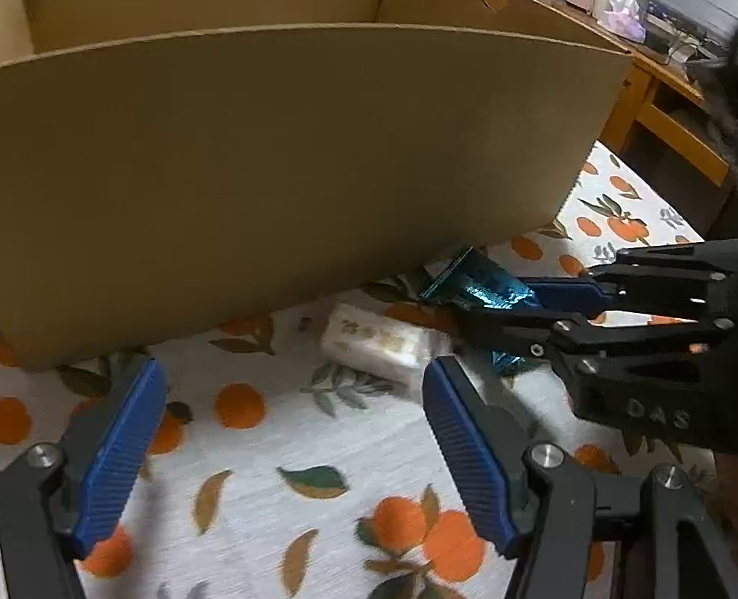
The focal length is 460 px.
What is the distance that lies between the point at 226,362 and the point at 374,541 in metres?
0.088

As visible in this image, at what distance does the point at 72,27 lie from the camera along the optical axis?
0.712 feet

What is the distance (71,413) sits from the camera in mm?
138

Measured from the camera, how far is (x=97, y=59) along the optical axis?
76 millimetres

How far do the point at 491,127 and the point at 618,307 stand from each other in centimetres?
9.6

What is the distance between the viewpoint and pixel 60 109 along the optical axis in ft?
0.260

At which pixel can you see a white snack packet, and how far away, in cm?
(382, 342), 17.5 cm

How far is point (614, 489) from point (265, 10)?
35.2 centimetres

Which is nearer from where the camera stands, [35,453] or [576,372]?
[35,453]

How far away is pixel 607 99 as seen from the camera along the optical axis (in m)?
0.200

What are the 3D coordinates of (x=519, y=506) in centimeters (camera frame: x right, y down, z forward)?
(2.8, 3.8, 7.4)

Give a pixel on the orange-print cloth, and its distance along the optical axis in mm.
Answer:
[270, 495], 142 mm

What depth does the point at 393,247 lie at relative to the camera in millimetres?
199

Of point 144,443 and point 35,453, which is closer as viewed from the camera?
point 35,453

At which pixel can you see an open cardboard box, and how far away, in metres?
(256, 167), 0.124 metres

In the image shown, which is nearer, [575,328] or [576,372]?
[576,372]

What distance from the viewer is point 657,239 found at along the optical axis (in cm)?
30.1

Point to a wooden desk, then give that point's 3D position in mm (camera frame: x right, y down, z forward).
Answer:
[651, 77], at (828, -575, 1000)

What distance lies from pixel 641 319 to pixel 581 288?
9.0 centimetres

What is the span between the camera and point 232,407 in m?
0.159

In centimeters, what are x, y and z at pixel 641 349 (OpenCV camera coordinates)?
(9.0, 1.9, 13.0)
